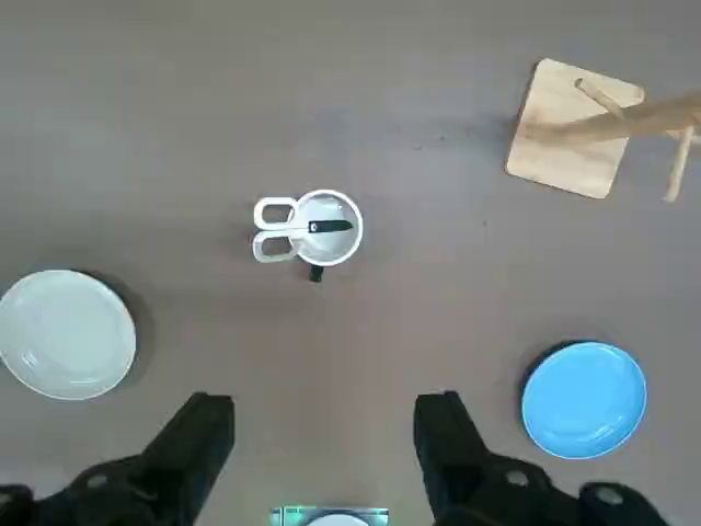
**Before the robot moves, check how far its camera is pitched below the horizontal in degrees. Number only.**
80

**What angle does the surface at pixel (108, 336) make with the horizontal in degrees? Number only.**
2

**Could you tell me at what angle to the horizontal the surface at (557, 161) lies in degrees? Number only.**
1

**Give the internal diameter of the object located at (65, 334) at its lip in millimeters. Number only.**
185

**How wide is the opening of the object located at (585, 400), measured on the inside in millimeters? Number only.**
185

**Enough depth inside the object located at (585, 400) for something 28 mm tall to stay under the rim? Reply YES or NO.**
NO

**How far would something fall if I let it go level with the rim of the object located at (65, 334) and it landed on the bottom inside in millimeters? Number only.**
12

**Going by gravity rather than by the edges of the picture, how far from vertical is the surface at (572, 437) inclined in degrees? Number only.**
73

